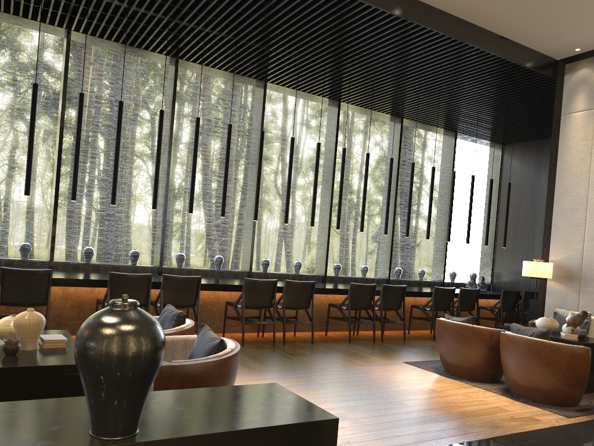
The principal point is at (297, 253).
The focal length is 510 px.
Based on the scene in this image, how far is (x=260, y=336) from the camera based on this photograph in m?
7.01

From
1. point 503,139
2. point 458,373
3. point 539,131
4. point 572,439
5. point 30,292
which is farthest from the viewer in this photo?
point 503,139

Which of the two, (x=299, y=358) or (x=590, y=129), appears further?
(x=590, y=129)

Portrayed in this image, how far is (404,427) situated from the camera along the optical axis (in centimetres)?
373

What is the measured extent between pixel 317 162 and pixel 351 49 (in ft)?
5.44

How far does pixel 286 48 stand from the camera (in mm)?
7085

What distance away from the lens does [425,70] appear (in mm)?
7372

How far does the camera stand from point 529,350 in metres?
4.61

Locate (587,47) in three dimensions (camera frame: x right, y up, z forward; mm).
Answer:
(3832, 2712, 6764)

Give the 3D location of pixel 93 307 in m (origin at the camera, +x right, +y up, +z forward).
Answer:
(-2.44, -0.65, 6.15)

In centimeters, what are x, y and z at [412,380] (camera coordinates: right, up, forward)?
(116, -128, 518)

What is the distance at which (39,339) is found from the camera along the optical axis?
3276 mm

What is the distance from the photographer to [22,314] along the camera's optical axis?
9.66 feet

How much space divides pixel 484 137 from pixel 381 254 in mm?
3588

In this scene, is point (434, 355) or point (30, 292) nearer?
point (30, 292)

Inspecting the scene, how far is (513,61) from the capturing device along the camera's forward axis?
6.80m

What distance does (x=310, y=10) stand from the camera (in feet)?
20.8

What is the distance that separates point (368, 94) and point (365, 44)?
6.89 feet

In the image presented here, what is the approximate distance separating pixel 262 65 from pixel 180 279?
12.2 ft

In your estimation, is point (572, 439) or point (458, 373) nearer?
point (572, 439)

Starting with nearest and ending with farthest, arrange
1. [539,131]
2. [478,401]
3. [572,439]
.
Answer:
[572,439], [478,401], [539,131]

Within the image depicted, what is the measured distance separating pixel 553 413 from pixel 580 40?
15.9 ft

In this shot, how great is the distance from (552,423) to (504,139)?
8.26m
